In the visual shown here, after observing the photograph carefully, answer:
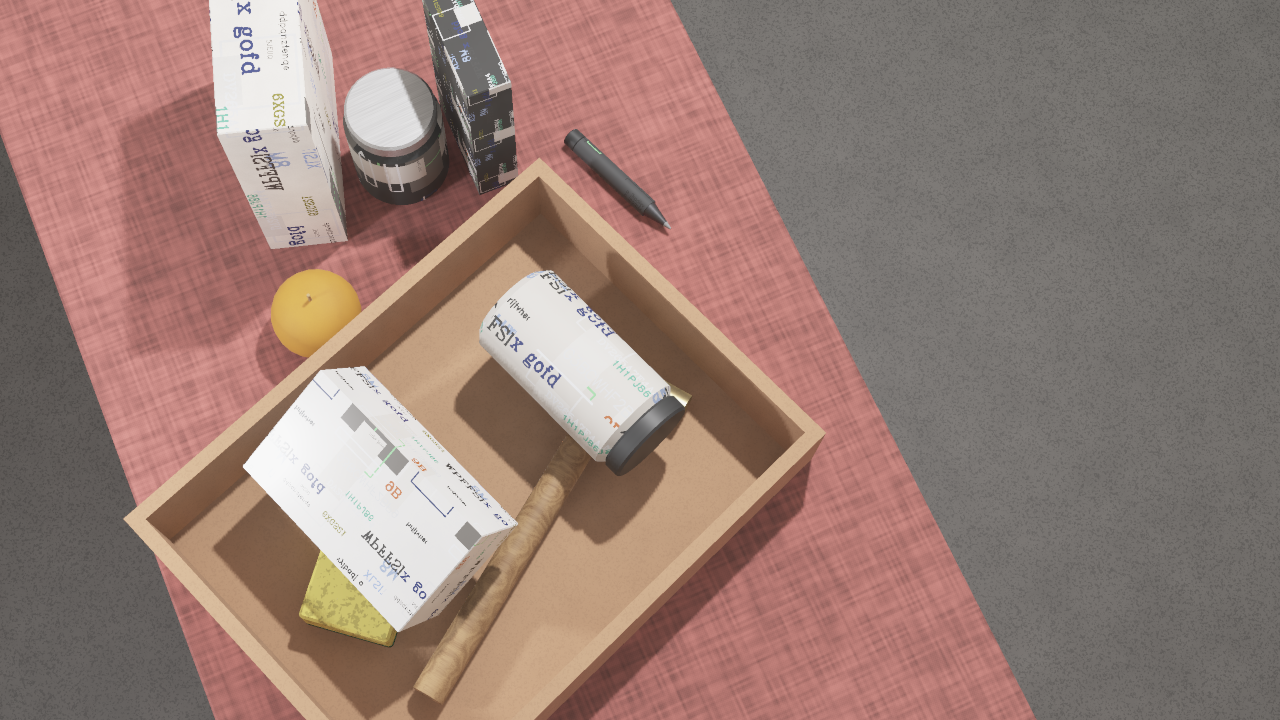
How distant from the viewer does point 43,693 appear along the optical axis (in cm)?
177.0

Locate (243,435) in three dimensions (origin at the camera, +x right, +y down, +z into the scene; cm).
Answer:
(-28.3, 5.4, 117.2)

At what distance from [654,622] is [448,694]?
15.9cm

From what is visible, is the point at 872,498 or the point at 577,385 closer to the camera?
the point at 577,385

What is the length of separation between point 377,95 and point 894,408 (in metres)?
0.878

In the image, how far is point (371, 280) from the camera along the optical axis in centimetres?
128.8

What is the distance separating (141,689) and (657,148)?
883 mm

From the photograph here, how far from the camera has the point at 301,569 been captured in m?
1.213

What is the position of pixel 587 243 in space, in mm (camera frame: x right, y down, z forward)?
(-40, -90, 1267)

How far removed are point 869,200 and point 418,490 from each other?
39.82 inches

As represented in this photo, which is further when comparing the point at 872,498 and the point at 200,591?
the point at 872,498

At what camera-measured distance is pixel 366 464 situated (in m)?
1.124

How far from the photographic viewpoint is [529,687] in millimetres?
1194

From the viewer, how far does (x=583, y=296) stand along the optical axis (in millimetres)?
1288

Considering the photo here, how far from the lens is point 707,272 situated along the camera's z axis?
1.301m

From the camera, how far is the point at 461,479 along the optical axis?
1.151m

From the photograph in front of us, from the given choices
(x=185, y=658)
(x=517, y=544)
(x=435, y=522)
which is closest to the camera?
(x=435, y=522)
